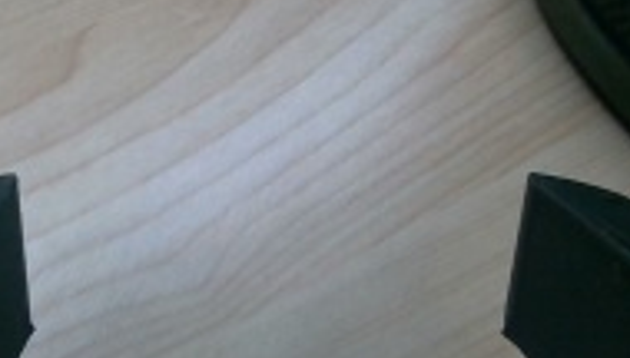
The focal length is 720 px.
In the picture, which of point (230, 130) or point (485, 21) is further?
point (485, 21)

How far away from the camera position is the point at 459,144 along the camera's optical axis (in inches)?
6.78

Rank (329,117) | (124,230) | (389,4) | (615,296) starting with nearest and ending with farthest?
(615,296) < (124,230) < (329,117) < (389,4)

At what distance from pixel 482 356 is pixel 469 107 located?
0.061 metres

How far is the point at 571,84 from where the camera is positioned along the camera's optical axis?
18.6cm

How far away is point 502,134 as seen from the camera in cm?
17.5

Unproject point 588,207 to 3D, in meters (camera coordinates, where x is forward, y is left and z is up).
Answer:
(0.096, -0.034, -0.004)

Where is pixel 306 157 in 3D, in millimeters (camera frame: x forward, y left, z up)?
(165, 2, 5)

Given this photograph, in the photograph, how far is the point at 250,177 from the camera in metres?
0.160

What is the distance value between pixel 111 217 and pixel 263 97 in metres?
0.047

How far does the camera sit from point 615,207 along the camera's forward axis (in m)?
0.097

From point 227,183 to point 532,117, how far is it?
0.244 ft

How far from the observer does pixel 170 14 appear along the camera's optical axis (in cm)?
18.2

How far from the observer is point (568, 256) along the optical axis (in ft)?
0.312

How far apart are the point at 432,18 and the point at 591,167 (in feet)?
0.176

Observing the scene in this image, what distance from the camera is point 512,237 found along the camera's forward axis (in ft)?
0.529

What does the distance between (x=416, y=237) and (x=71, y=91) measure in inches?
3.39

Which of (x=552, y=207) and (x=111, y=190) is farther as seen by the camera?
(x=111, y=190)

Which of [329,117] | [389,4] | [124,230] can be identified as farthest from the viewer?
[389,4]

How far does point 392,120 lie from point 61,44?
83 millimetres

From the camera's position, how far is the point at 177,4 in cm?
18.4

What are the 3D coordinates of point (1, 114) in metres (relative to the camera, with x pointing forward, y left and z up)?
(0.160, 0.073, 0.015)

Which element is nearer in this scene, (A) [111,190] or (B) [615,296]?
(B) [615,296]
